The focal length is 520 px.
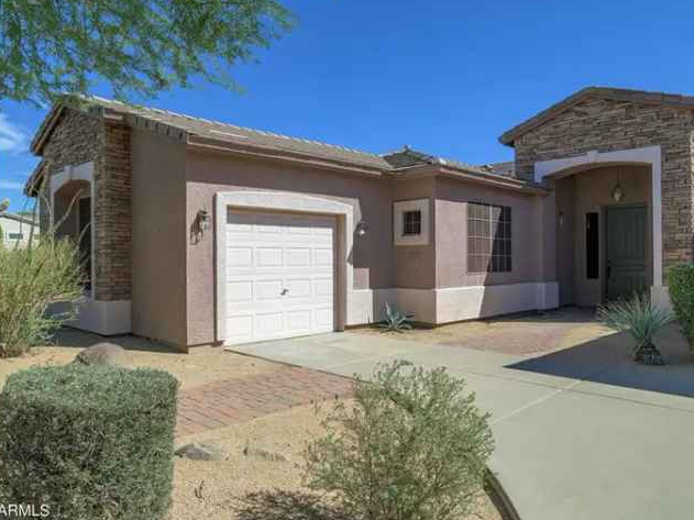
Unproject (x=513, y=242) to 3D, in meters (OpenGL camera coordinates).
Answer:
(4.27, 0.45, -13.28)

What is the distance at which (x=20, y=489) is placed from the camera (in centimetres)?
258

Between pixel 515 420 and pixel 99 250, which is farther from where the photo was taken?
pixel 99 250

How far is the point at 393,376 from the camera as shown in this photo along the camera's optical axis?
3.17 metres

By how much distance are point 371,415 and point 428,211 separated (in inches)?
334

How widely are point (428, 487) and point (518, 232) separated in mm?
11542

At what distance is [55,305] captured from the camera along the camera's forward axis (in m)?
12.9

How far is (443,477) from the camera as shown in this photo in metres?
2.85

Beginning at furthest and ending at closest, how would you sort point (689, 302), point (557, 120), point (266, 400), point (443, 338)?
point (557, 120) → point (443, 338) → point (689, 302) → point (266, 400)

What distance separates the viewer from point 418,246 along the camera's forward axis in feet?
37.3

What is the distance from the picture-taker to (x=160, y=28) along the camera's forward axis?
5.78 metres

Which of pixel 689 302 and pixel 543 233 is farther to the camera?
pixel 543 233

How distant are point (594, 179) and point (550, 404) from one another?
11300 mm

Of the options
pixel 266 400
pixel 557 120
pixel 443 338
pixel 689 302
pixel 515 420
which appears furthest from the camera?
pixel 557 120

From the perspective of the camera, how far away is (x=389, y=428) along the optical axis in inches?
116

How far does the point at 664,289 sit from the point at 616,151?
358 centimetres

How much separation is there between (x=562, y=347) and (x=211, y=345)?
597 cm

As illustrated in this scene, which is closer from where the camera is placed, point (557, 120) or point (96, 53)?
point (96, 53)

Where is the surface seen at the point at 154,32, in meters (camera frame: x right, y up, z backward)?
(-2.07, 2.46, -5.75)

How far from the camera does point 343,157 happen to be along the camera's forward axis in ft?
38.1

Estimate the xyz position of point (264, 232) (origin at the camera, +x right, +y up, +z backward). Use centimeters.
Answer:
(-151, 50, -969)

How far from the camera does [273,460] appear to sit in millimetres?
4207

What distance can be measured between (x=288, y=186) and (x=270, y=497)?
7.11 meters
